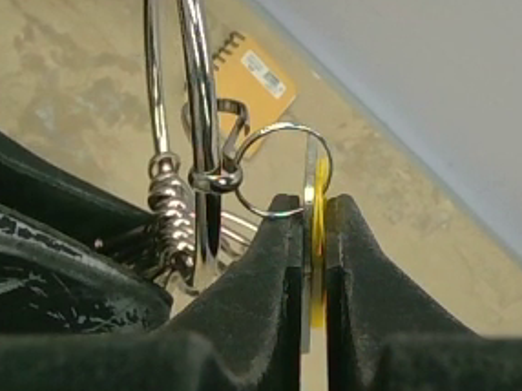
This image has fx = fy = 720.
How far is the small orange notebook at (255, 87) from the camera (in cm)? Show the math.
Actual size ≈ 8.2 cm
Endpoints: (220, 50), (282, 115)
Apparent size = √((282 − 220)² + (115 − 50)²) = 90 px
Depth = focal length × actual size / apparent size = 720 × 8.2 / 90 = 65.6 cm
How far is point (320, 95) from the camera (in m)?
0.728
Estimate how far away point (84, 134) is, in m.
0.551
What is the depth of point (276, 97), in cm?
67.5
